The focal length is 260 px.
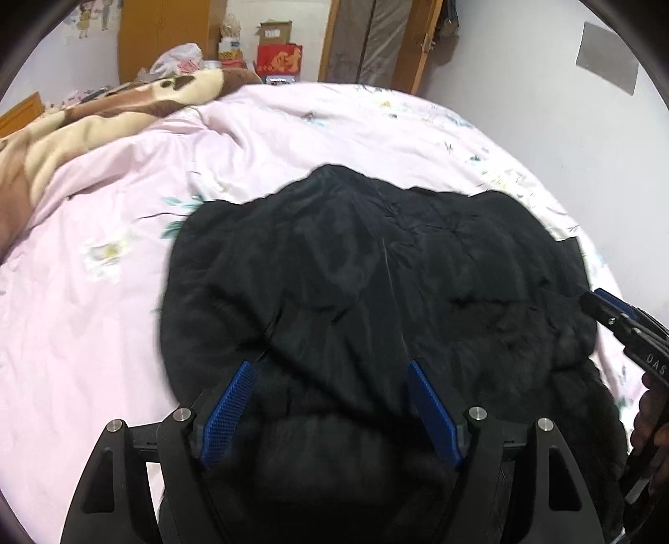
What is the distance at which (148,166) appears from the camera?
327 millimetres

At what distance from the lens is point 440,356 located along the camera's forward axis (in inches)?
5.19

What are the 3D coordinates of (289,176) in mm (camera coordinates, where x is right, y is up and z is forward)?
(-63, 169, 343)

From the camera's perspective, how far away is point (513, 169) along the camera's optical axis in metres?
0.447

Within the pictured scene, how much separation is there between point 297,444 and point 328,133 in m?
0.505

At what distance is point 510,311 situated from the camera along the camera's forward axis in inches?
5.92

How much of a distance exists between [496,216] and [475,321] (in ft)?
0.495

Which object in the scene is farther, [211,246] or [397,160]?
[397,160]

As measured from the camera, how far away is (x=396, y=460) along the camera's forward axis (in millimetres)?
138

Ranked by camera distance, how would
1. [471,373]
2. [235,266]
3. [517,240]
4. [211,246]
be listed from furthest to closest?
[517,240] → [211,246] → [235,266] → [471,373]

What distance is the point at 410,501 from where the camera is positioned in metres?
0.120

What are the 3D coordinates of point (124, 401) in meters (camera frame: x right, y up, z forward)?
(-0.177, -0.093, 0.151)

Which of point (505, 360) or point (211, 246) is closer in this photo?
point (505, 360)

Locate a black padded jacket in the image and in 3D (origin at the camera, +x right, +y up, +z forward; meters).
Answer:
(376,293), at (0.025, 0.000, 0.143)

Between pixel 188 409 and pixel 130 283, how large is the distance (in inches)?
8.15

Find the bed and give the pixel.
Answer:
[105,314]

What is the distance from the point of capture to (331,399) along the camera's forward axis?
5.62 inches

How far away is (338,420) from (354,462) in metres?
0.030

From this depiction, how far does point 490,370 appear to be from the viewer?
128 millimetres
